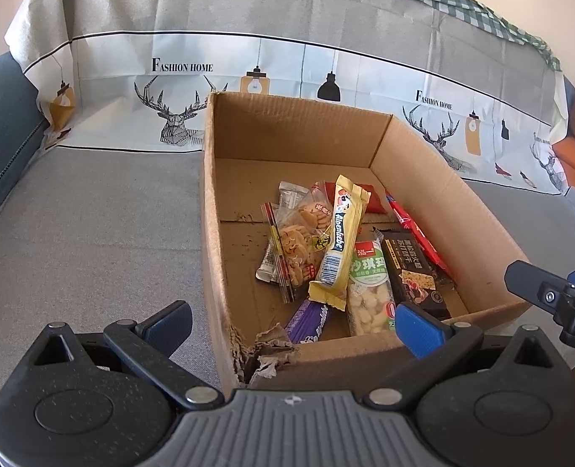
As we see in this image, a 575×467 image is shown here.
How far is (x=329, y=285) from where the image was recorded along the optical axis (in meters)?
0.260

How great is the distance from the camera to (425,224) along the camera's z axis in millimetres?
387

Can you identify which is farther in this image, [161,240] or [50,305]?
[161,240]

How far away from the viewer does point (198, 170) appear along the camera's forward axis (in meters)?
0.446

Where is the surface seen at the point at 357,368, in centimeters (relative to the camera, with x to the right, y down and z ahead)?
(3.9, 7.5, 16.0)

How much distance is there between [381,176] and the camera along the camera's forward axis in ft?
1.571

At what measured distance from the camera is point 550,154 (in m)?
0.848

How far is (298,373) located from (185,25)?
0.625 metres

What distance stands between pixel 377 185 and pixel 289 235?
0.247 meters

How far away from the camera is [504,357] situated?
0.065 metres

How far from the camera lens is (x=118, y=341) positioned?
0.080 m

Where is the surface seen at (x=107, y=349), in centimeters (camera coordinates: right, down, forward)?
(-5.6, 3.6, 8.1)

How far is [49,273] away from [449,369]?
358 mm

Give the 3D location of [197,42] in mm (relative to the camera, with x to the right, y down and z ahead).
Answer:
(-180, -377, 519)

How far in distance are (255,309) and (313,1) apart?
0.615 m

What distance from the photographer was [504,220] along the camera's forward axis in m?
0.543

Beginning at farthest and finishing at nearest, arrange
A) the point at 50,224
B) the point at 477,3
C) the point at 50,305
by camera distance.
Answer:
the point at 477,3, the point at 50,224, the point at 50,305

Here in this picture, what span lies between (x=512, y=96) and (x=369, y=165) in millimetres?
731

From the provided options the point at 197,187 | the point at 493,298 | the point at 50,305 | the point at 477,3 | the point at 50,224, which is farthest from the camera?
the point at 477,3

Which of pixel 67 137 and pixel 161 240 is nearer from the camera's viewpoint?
pixel 161 240

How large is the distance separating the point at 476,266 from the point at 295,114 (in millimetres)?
303

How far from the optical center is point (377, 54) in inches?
24.35

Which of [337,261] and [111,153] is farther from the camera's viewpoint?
[111,153]
